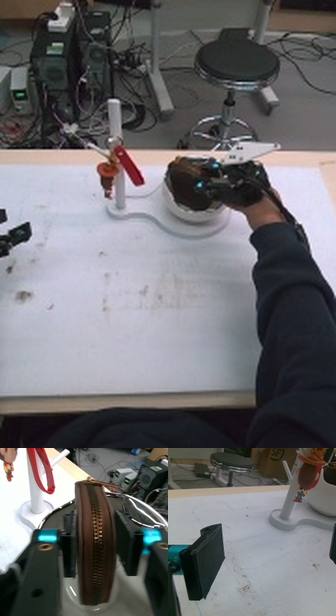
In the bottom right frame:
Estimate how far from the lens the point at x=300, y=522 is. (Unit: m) 0.319 m
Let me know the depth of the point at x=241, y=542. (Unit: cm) 24.0 cm
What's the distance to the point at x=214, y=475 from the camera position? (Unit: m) 2.054 m
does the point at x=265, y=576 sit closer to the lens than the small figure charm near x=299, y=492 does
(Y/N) Y
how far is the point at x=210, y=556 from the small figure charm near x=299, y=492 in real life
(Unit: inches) 7.7 in
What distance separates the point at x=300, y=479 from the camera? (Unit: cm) 22.4 cm
